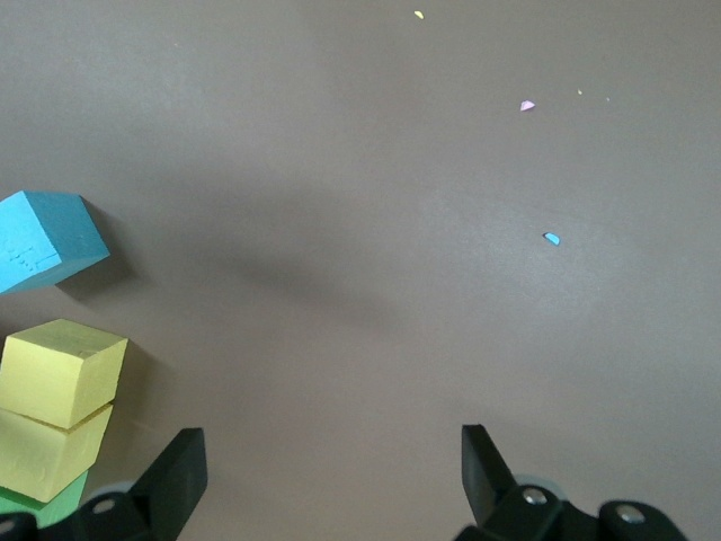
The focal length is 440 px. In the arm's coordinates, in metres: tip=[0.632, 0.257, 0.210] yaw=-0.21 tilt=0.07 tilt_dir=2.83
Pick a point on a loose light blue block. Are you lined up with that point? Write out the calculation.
Loose light blue block: pixel (45, 239)
Where the gripper would land: (366, 314)
Gap right in the image ≈ -0.233 m
Gap up in the image ≈ 0.069 m
Image right, in the arm's axes = (cos(yaw), sin(yaw)) = (cos(-0.21), sin(-0.21)) = (0.978, -0.208)
Image up, in the arm's axes = (-sin(yaw), cos(yaw)) = (0.208, 0.978)
Move = gap right × image right + gap up × image up = -0.233 × (0.978, -0.208) + 0.069 × (0.208, 0.978) = (-0.214, 0.116) m
Target = tip + move = (0.632, 0.257) + (-0.214, 0.116) = (0.418, 0.373) m
Distance to move = √((-0.214)² + 0.116²) = 0.243 m
Lined up (within 0.02 m)? 0.243 ≥ 0.02, so no
